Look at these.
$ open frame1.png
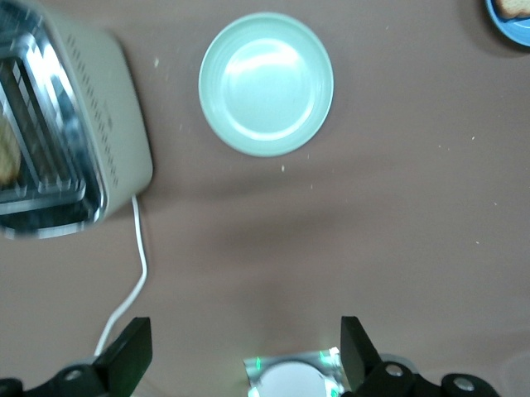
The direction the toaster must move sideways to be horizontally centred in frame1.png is right.
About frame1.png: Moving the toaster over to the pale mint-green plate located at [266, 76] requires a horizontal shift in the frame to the right.
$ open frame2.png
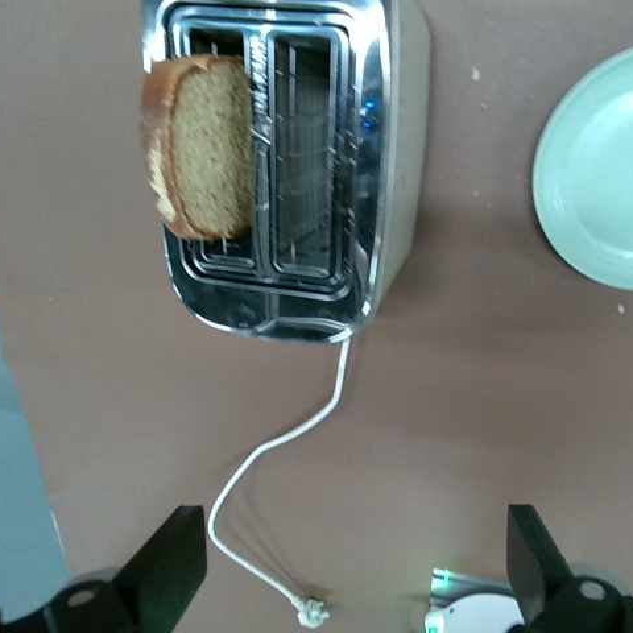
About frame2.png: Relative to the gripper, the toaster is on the left.
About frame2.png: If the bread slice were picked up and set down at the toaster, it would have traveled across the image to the right.
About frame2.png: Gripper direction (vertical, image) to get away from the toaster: down.
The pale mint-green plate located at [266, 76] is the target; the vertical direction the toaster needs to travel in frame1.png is up.
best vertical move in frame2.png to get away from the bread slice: down
